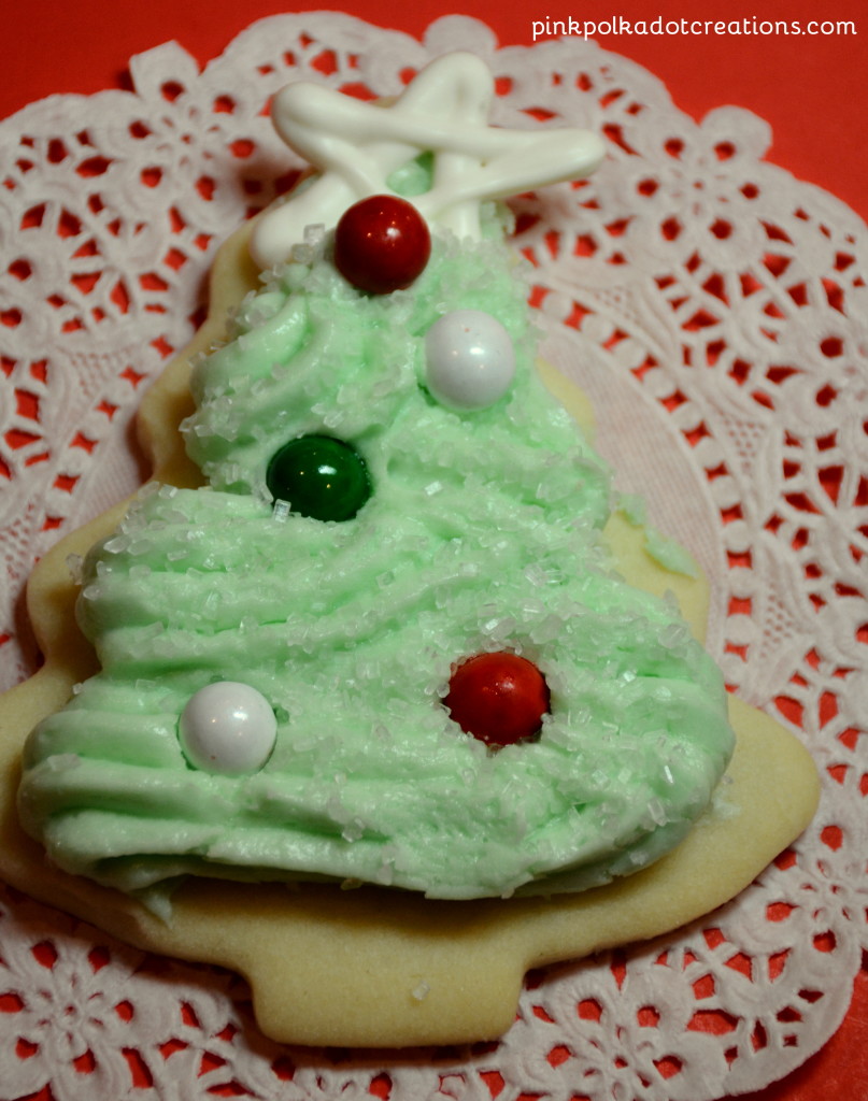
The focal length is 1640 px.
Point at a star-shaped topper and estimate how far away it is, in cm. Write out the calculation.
Location: (402, 139)
Opposite edges: (257, 225), (600, 139)
Size in pixels = sqrt((600 - 257)^2 + (225 - 139)^2) = 354 px
True size ≈ 4.2 cm
Distance = focal length * true size / size in pixels = 1640 * 4.2 / 354 = 19.5 cm
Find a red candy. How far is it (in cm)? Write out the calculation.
Location: (498, 698)
Opposite edges: (450, 688), (548, 706)
Size in pixels = sqrt((548 - 450)^2 + (706 - 688)^2) = 100 px
True size ≈ 1.0 cm
Distance = focal length * true size / size in pixels = 1640 * 1.0 / 100 = 16.4 cm
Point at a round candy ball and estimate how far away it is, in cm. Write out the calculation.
Location: (319, 477)
Opposite edges: (269, 465), (370, 490)
Size in pixels = sqrt((370 - 269)^2 + (490 - 465)^2) = 104 px
True size ≈ 1.1 cm
Distance = focal length * true size / size in pixels = 1640 * 1.1 / 104 = 17.3 cm
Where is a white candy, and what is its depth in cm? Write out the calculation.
Location: (468, 360)
Opposite edges: (466, 310), (470, 409)
Size in pixels = sqrt((470 - 466)^2 + (409 - 310)^2) = 99 px
True size ≈ 1.1 cm
Distance = focal length * true size / size in pixels = 1640 * 1.1 / 99 = 18.2 cm
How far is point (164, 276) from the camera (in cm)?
21.0
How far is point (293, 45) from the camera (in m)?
0.22
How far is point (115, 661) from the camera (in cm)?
17.2
